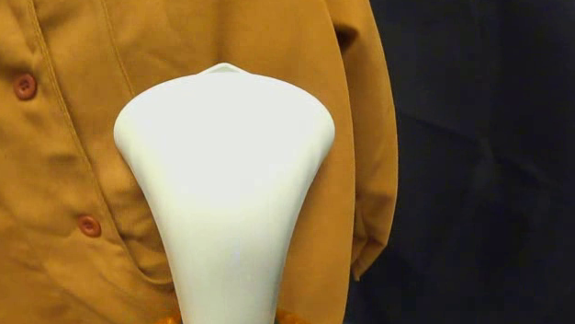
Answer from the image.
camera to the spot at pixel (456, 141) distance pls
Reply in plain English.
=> The z-distance from the camera to the spot at pixel (456, 141) is 0.499 m.
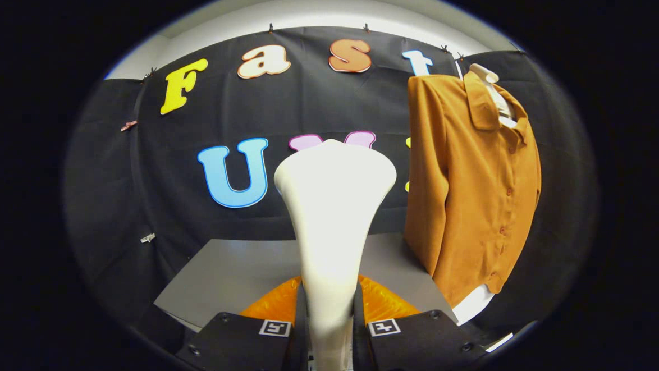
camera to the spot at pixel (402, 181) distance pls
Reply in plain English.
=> The z-distance from the camera to the spot at pixel (402, 181) is 0.826 m.
